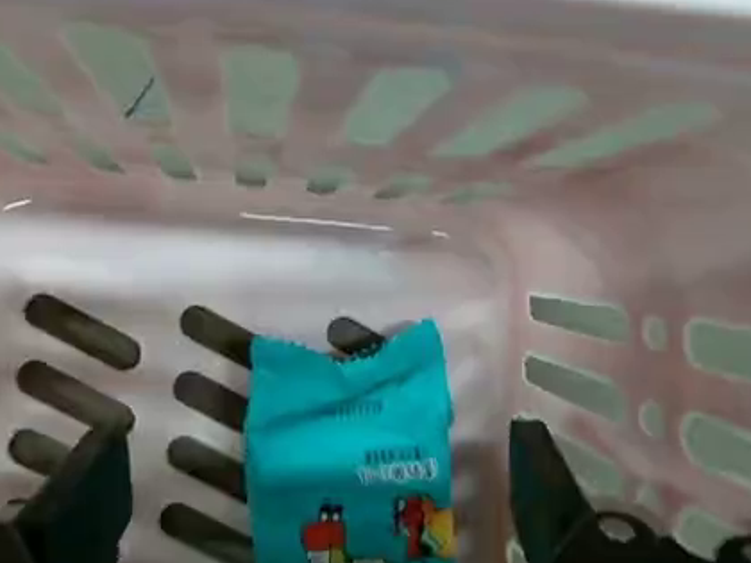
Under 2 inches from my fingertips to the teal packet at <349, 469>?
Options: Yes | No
Yes
